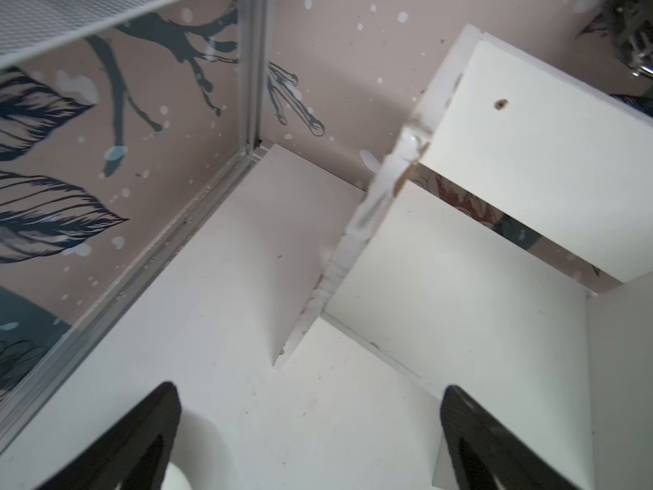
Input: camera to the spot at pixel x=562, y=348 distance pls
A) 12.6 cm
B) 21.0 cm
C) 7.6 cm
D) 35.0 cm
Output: B) 21.0 cm
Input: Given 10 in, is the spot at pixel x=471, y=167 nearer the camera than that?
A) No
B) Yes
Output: B) Yes
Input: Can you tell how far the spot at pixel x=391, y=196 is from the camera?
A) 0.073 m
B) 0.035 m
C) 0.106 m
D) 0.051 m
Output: C) 0.106 m
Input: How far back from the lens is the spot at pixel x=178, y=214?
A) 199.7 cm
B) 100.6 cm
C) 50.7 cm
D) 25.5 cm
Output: C) 50.7 cm
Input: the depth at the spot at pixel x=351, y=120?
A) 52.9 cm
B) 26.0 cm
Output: A) 52.9 cm
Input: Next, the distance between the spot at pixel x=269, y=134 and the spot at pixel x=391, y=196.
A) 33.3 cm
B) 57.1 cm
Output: B) 57.1 cm
